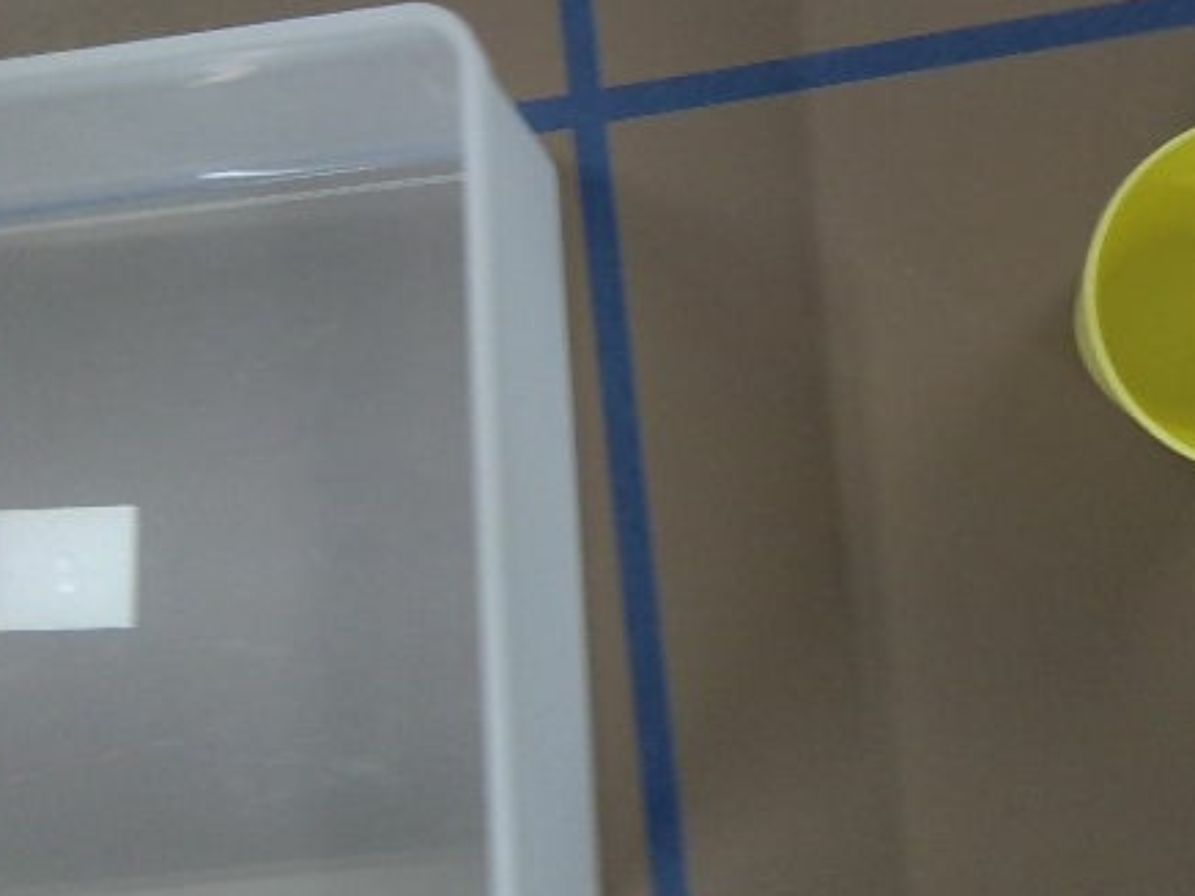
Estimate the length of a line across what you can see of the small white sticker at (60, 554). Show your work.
Actual span: about 3.3 cm
Endpoints: (60, 511), (60, 628)
Apparent span = 628 - 511 = 117 px
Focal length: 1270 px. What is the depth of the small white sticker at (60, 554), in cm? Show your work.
Depth = focal length * actual span / apparent span = 1270 * 3.3 / 117 = 35.8 cm
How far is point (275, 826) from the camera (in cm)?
35.4
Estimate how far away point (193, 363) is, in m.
0.367
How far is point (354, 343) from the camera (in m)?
0.364
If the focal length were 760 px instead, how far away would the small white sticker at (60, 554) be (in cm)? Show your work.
Depth = focal length * actual span / apparent span = 760 * 3.3 / 117 = 21.4 cm
